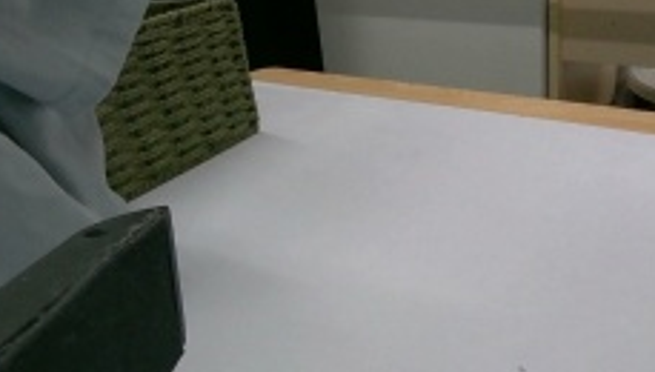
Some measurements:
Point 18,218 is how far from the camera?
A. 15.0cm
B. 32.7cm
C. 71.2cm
B.
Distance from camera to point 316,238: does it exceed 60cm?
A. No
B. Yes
A.
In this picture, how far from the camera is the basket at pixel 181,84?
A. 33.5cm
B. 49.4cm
B.
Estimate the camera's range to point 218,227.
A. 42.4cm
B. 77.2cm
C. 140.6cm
A.
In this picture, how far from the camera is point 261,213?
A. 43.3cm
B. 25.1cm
A.
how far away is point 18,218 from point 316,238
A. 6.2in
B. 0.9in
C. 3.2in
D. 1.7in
A.
